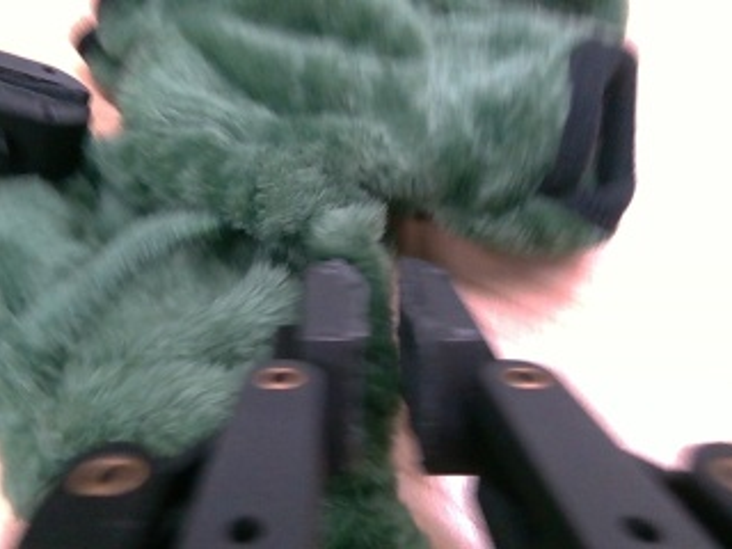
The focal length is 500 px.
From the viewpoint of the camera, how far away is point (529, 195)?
0.114m

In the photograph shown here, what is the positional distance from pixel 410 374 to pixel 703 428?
0.243 ft

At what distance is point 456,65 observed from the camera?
107mm

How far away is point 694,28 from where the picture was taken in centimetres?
17.7

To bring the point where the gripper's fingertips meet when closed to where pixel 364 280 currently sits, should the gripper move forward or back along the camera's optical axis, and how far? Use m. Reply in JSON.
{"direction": "back", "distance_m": 0.023}

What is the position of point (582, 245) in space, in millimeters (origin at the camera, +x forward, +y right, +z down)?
(119, 50, -7)

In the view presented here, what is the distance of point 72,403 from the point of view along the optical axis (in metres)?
0.078

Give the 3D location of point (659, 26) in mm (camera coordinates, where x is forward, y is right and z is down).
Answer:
(178, 101, -86)

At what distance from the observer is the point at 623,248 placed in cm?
13.4

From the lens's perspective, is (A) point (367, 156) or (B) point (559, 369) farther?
(B) point (559, 369)

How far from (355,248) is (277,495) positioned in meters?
0.051

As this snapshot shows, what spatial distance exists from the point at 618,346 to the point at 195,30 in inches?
5.10

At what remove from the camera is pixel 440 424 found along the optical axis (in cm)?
7.4

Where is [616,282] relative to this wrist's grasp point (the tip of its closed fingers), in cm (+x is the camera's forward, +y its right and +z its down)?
(1.6, 6.2, -0.4)

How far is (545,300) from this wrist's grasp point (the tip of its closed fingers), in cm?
4.5

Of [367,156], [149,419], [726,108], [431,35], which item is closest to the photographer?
[149,419]

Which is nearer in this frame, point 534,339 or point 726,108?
point 534,339

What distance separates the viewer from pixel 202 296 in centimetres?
8.9

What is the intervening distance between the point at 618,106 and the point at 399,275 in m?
0.061

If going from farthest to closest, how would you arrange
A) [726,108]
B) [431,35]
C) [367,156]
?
[726,108] → [431,35] → [367,156]

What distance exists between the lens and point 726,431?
0.111 meters

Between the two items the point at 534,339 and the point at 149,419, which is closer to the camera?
the point at 149,419

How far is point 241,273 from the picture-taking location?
9.3 cm

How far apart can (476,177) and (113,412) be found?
8.6 cm

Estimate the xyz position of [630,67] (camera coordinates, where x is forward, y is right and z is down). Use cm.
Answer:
(10.7, 5.5, -4.3)

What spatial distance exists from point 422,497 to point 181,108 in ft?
0.302

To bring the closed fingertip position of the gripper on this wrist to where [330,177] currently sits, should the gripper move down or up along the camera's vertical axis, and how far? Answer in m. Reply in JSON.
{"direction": "up", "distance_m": 0.025}
